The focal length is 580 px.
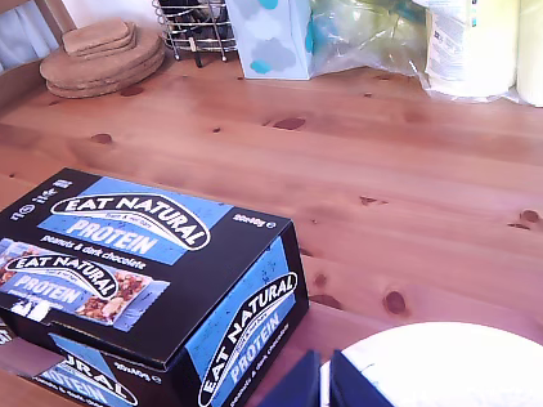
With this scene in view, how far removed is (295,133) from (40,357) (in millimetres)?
402

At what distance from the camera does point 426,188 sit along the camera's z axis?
55.4 cm

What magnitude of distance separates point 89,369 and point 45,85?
2.344 feet

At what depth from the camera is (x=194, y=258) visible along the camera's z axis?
1.282ft

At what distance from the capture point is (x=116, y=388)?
0.368 metres

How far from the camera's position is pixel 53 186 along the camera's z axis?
50.7 centimetres

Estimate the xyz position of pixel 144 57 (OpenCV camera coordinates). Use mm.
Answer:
(-187, -216, 907)

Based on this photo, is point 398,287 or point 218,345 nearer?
point 218,345

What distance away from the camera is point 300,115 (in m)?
0.726

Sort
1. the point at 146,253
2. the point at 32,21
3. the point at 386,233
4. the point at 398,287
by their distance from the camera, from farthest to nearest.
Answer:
the point at 32,21 > the point at 386,233 > the point at 398,287 > the point at 146,253

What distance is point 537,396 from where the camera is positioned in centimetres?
34.1

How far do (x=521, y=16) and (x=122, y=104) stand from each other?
53.5 centimetres

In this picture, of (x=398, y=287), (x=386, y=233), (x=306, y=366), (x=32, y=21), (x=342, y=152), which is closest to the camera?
(x=306, y=366)

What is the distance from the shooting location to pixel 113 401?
384 mm

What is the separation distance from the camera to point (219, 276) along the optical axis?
0.370m

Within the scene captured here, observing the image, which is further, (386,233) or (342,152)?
(342,152)

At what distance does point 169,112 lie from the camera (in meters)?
0.808

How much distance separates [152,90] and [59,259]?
0.502 metres

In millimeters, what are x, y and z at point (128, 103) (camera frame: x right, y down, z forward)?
(-202, -140, 858)

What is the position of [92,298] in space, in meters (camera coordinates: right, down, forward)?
(-0.113, 0.060, 0.376)

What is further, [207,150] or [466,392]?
[207,150]

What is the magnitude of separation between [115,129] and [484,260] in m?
0.526

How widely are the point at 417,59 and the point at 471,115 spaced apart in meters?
0.116
